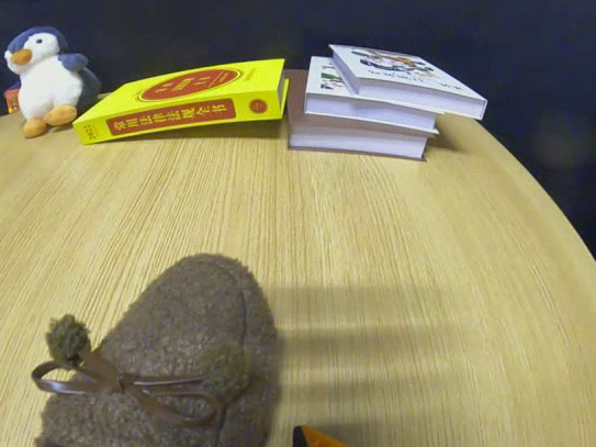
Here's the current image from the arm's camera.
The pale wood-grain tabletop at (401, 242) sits 28 centimetres from the camera.
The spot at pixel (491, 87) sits 58 centimetres from the camera.
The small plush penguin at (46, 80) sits 42 centimetres from the camera.
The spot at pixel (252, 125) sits 43 centimetres from the camera.
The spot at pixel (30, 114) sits 44 centimetres from the camera.
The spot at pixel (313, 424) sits 16 centimetres from the camera.
